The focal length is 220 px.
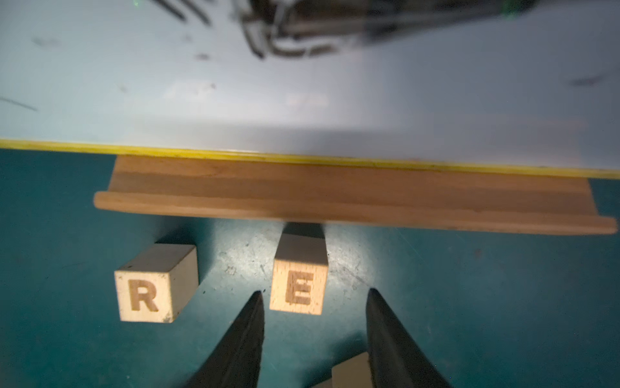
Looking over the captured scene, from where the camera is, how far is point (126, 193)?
0.08 meters

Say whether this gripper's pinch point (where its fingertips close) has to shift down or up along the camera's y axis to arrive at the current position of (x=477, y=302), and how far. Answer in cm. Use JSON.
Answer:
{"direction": "down", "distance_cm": 2.5}

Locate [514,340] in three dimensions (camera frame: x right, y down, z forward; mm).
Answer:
(150, 104, 158)

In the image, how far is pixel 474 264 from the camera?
0.485ft

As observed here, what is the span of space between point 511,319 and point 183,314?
0.772 feet

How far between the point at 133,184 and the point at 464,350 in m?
0.23

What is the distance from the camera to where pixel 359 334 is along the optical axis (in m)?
0.16

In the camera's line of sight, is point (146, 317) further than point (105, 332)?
No

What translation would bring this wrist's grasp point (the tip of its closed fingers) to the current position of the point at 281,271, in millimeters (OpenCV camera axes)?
(-19, -9, 21)

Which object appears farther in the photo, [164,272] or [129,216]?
[129,216]

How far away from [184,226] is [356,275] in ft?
0.40

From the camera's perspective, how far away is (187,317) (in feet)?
0.52

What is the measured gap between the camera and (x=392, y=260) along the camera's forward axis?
14.8 cm

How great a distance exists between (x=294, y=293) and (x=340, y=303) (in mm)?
52

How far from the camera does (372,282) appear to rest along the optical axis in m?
0.15

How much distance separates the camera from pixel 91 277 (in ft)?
0.50

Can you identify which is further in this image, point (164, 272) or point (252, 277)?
point (252, 277)

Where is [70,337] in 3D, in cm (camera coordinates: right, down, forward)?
(-17.5, 10.3, 16.0)

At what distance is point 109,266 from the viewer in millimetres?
150

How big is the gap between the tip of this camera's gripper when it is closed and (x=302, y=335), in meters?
0.08

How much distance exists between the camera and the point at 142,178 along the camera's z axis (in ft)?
0.27

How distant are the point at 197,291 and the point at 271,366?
77mm

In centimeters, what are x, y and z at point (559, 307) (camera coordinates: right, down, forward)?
(17.7, 8.0, 15.3)

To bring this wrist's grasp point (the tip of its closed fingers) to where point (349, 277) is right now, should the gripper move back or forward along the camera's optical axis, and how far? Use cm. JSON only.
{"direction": "forward", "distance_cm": 5.6}
